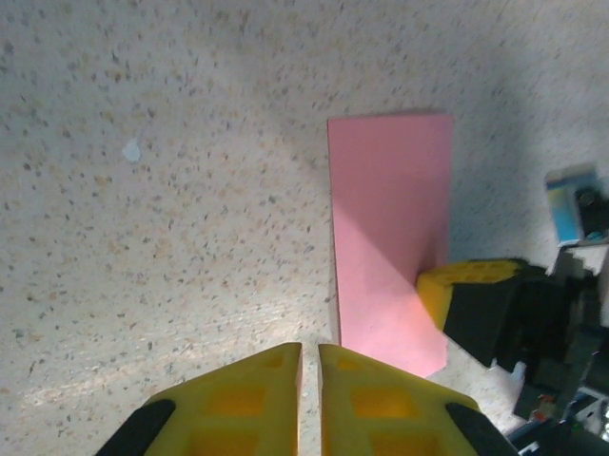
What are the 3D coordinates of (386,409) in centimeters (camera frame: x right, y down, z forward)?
(1.6, 3.6, 7.3)

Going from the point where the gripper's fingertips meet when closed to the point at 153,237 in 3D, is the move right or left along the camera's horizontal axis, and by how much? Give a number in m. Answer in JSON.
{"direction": "left", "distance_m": 0.073}

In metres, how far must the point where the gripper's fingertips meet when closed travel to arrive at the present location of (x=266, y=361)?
0.016

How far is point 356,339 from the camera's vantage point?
25.0 centimetres

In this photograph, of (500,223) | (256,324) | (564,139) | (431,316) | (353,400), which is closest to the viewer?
(353,400)

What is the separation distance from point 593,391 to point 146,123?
0.868 feet

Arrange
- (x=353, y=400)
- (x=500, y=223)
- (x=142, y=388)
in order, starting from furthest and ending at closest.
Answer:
(x=500, y=223) > (x=142, y=388) > (x=353, y=400)

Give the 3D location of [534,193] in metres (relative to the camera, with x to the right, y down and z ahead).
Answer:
(0.203, -0.030, 0.324)

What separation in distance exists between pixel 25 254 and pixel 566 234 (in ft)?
0.839

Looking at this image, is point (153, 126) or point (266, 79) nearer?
point (153, 126)

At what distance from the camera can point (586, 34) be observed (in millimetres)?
322

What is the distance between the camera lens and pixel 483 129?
278mm

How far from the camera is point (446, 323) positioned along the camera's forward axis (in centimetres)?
23.8

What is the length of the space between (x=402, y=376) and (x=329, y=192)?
0.156 meters

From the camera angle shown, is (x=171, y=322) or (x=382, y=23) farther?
(x=382, y=23)

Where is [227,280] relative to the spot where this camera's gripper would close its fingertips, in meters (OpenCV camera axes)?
(-0.042, -0.006, 0.105)

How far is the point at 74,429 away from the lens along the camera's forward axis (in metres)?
0.173

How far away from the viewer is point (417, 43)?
0.768 feet

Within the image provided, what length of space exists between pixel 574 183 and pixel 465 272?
86 millimetres

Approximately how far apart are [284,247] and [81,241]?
0.101 m

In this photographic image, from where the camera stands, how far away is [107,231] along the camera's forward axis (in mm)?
167

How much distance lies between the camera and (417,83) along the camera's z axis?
23.9 cm

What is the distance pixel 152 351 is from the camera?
18.5 cm

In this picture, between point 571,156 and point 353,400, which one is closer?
point 353,400

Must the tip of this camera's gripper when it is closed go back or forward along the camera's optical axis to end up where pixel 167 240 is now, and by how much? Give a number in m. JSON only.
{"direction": "forward", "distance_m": 0.087}

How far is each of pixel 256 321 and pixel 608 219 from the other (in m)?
0.187

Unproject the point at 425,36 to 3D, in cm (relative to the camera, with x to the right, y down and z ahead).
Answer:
(7.8, -12.3, 23.6)
